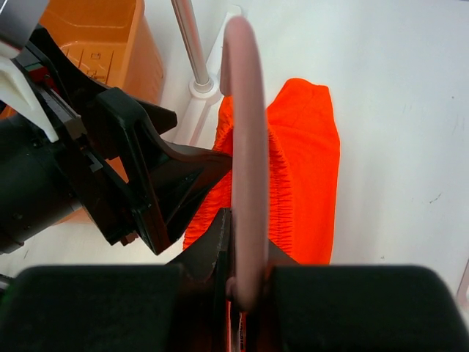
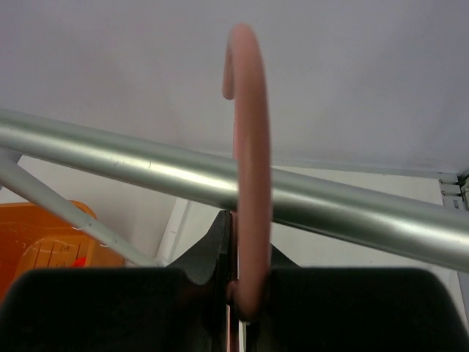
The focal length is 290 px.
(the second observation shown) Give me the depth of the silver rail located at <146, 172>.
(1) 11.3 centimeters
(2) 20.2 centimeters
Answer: 1
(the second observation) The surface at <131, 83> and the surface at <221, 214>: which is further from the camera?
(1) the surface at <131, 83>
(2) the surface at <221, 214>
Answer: 1
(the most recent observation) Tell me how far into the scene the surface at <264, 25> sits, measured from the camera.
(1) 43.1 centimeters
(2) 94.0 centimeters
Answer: 1
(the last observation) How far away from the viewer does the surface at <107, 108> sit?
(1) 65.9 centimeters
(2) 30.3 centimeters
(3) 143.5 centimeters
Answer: 1
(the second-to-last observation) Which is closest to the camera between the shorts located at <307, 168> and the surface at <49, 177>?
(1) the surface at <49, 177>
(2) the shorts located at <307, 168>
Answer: 1
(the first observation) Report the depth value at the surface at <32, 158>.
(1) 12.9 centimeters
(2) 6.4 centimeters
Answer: 1
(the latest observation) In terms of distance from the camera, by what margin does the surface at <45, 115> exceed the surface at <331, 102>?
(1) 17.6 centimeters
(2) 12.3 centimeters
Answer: 1
